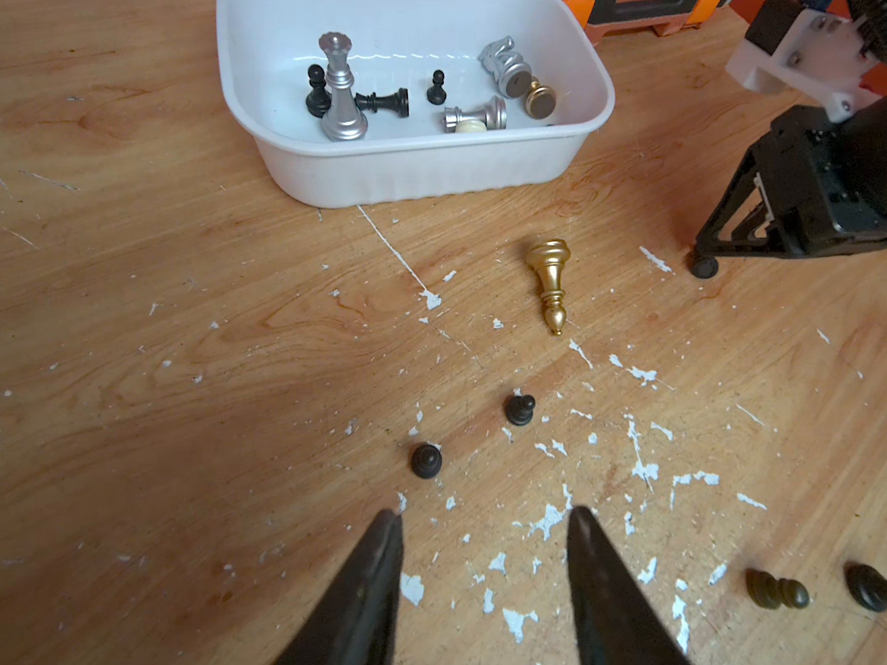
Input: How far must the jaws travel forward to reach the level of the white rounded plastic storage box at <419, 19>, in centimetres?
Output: 32.6
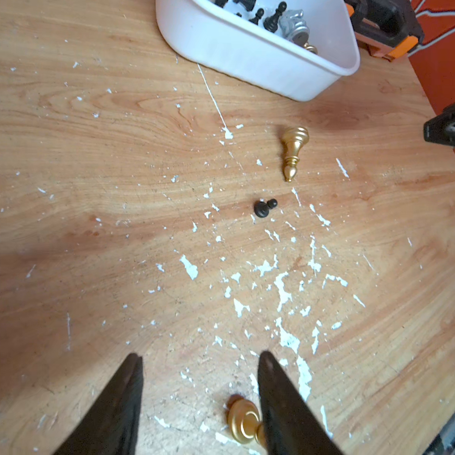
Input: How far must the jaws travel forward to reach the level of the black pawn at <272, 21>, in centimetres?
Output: 35.7
